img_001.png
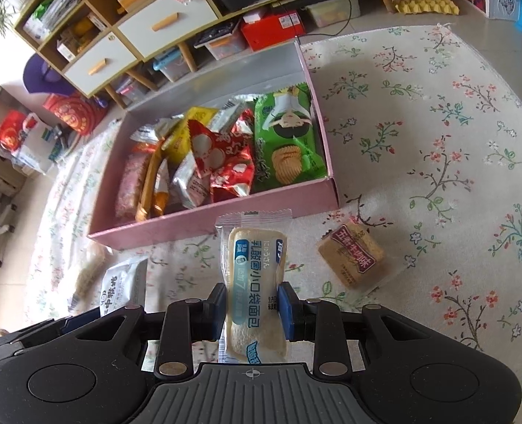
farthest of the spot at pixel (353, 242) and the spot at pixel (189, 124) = The spot at pixel (189, 124)
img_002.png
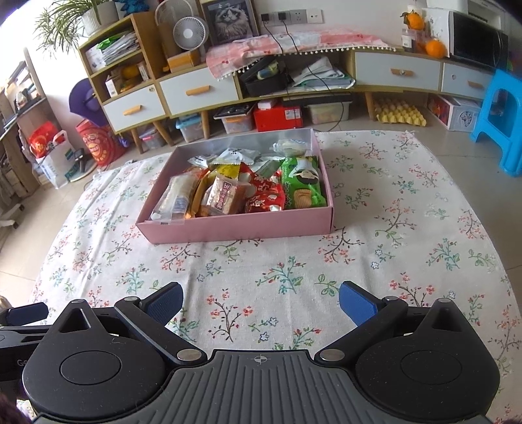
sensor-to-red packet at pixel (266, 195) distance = 29 centimeters
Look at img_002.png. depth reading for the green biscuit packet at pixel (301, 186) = 29 centimeters
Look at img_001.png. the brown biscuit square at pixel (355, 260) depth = 17 centimeters
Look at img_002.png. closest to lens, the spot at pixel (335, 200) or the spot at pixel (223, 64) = The spot at pixel (335, 200)
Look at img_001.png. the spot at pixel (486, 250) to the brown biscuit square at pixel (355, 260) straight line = 11 centimeters
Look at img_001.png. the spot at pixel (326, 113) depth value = 26 centimeters
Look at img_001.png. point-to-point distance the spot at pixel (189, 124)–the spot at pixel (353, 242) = 16 centimeters
